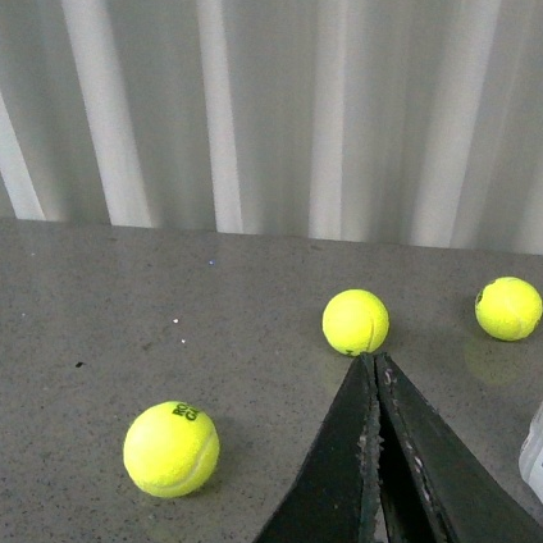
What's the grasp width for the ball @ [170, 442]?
That'd be about 63 millimetres.
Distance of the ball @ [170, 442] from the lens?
It's 347 millimetres away.
